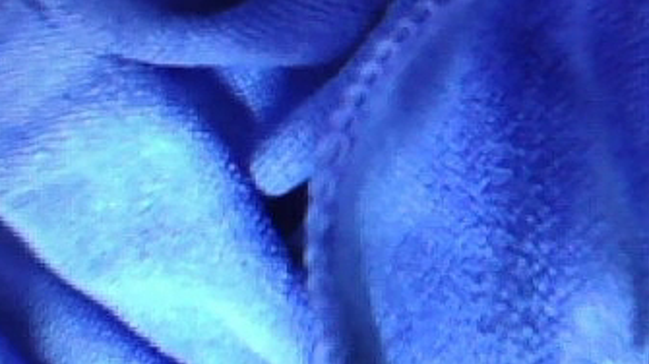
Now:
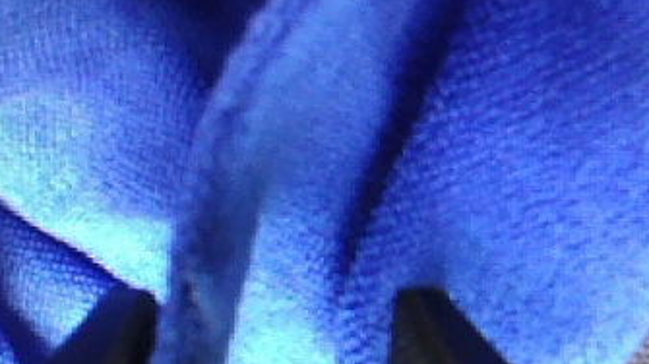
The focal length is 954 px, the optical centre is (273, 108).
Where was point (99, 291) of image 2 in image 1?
[124, 346]
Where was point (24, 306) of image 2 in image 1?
[52, 358]
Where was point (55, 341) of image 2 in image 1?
out of view
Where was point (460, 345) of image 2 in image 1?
on the gripper
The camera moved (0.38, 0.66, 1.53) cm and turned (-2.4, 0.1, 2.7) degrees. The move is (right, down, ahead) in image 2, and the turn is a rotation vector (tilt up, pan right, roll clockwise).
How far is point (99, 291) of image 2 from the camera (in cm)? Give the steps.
Same point in image 1: (124, 346)
Lens distortion: small
Without the rotation = (124, 346) rotated by (2.4, -0.1, -2.7) degrees = (134, 311)
Disparity in x = 134 - 99 = 35 px
Pixels from centre = 134 - 273 = -139 px
Depth = (focal length * move right - pixels from centre * move ahead) / disparity = (954 * 0.38 - (-139) * 1.53) / 35 = (362.52 - (-212.67)) / 35 = 575.19 / 35 = 16.4 cm
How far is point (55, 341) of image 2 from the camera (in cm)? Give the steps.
Same point in image 1: out of view, so can't triangulate
Depth ~ 15.6 cm
